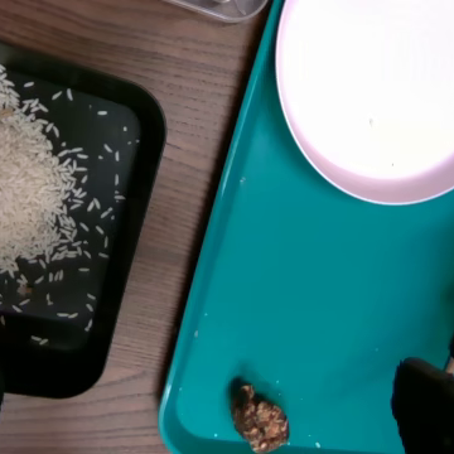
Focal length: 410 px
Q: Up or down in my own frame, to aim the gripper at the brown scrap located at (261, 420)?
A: Down.
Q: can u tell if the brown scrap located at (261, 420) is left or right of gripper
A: Right.
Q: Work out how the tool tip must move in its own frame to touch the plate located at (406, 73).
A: 14.2 cm right, 4.4 cm up and 22.6 cm forward.
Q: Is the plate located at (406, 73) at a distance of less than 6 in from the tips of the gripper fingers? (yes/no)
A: No.
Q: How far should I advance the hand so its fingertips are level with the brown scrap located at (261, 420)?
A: Approximately 12.9 cm.
